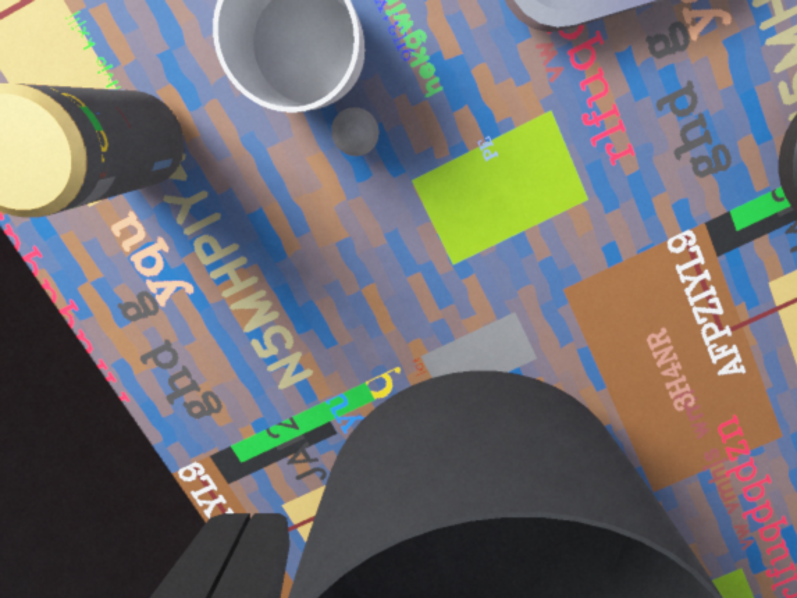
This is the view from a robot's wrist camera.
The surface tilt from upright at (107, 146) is 0°.
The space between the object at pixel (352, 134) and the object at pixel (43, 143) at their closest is 0.086 m.
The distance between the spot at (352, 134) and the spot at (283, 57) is 0.061 m.
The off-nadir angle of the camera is 15°.
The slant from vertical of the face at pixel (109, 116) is 0°.
